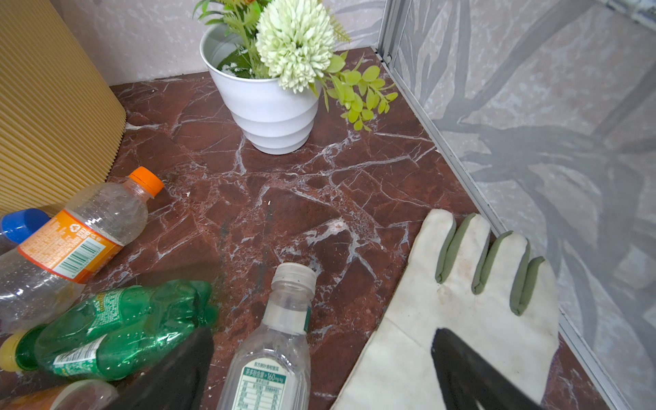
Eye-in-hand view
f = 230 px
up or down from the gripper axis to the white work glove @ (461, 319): Down.
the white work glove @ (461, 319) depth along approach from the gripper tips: 0.083 meters.
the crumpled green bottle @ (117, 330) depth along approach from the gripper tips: 0.062 meters.
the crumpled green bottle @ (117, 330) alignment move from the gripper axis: 0.158 meters to the left / 0.075 meters down.
